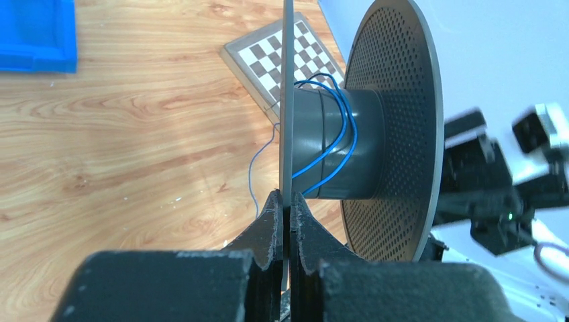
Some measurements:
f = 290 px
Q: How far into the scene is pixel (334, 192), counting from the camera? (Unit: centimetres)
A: 18.5
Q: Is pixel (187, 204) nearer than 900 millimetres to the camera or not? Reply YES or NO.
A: YES
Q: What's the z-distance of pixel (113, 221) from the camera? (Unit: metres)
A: 0.370
